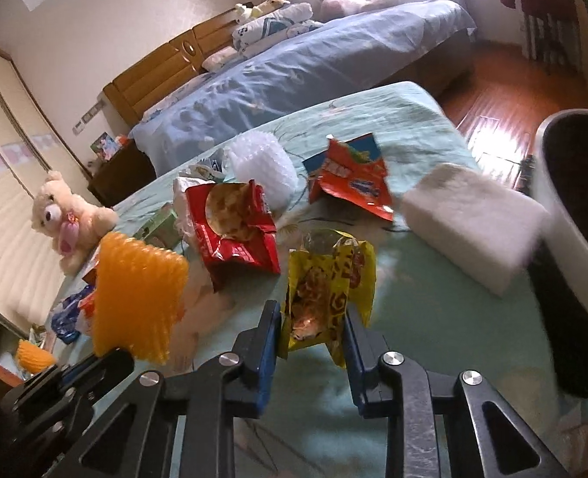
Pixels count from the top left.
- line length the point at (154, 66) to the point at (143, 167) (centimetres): 98
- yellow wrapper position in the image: (328, 289)
